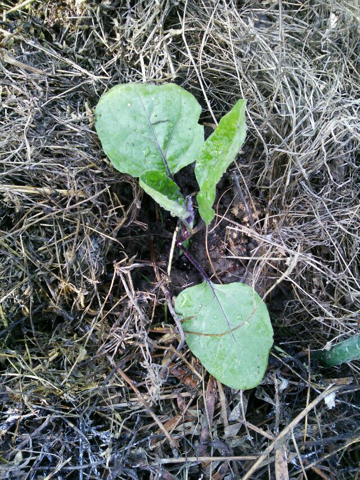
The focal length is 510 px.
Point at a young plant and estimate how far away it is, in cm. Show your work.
Position in the image: (156, 160)
Edges: (142, 83), (250, 387)
Span in the image = √((250 − 142)² + (387 − 83)²) = 323 px
Physical span ≈ 19.6 cm
Distance = focal length × physical span / span in the image = 510 × 19.6 / 323 = 30.9 cm
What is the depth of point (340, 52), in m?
0.335
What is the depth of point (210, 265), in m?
0.333
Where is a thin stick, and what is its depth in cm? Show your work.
Position in the image: (207, 458)
Edges: (155, 462), (256, 457)
Span in the image = √((256 − 155)² + (462 − 457)²) = 101 px
Physical span ≈ 5.8 cm
Distance = focal length × physical span / span in the image = 510 × 5.8 / 101 = 29.3 cm
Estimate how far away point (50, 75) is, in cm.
31.7
